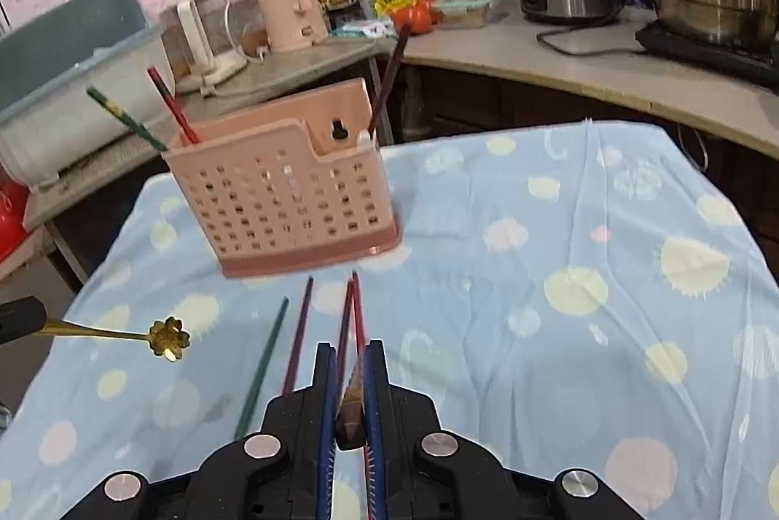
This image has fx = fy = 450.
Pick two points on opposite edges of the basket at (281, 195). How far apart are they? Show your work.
Real size ≈ 15.9 cm
Edge pixels: (261, 105), (299, 270)
Apparent size = √((299 - 261)² + (270 - 105)²) = 169 px
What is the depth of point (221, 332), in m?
0.38
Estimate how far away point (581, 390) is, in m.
0.25
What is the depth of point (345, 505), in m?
0.24
